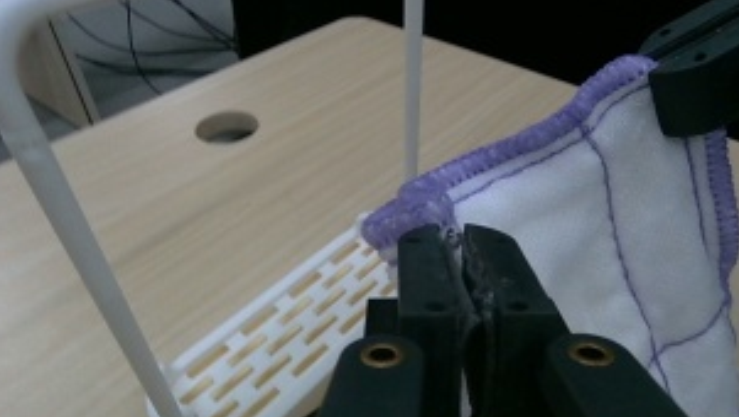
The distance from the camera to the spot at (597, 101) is 5 inches.
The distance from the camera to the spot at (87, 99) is 62 inches.
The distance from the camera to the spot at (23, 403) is 10 inches.
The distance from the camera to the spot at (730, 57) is 5 inches.
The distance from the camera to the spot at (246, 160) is 16 inches.
